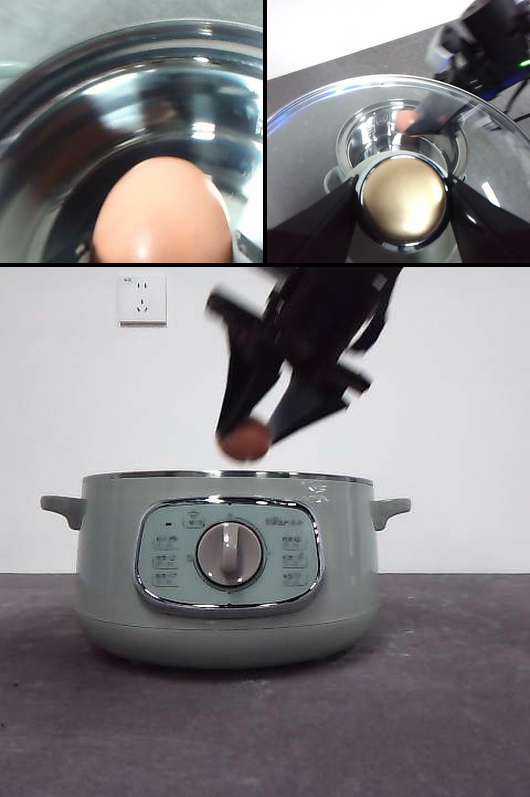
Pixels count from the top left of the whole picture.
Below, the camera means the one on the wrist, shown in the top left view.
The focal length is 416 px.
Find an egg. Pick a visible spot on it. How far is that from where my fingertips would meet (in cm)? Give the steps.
Where the fingertips would meet: at (161, 244), depth: about 13.4 cm
Egg: at (160, 253), depth: about 10.5 cm
Ahead = object depth - fingertip depth = 10.5 - 13.4 = -2.9 cm
Right of the fingertips: about 0.0 cm
Down from the fingertips: about -0.3 cm
Total distance = sqrt(ahead^2 + right^2 + down^2) = sqrt((-2.9)^2 + 0.0^2 + (-0.3)^2) = 2.9 cm
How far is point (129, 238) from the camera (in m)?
0.11
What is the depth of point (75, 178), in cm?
27.0
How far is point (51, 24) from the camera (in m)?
0.41
